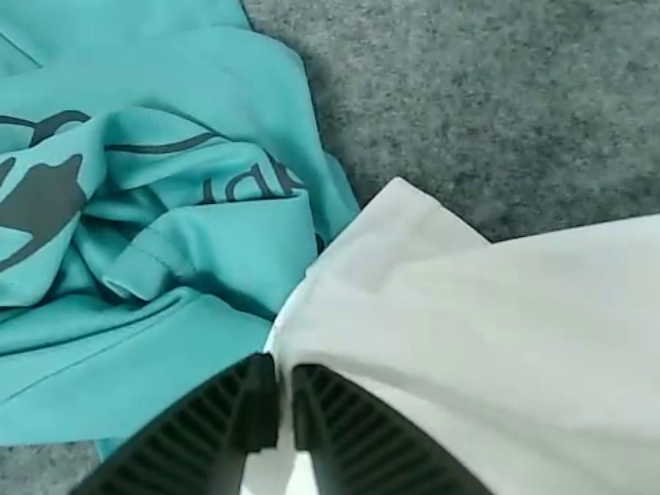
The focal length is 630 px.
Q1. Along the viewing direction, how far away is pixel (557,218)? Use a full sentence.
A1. The estimated depth of pixel (557,218) from the camera is 18.3 cm.

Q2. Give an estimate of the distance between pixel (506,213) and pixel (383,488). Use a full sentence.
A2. The Euclidean distance from pixel (506,213) to pixel (383,488) measures 11.1 cm.

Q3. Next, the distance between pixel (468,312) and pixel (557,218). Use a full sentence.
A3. As the crow flies, pixel (468,312) to pixel (557,218) is 4.6 cm.

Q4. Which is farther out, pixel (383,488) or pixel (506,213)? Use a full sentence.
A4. Measured from the camera, the farther of pixel (383,488) and pixel (506,213) is pixel (506,213).

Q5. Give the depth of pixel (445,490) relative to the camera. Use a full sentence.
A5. Pixel (445,490) sits 9.0 cm from the camera.

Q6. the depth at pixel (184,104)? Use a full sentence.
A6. The distance between the camera and pixel (184,104) comes out to 18.6 cm.

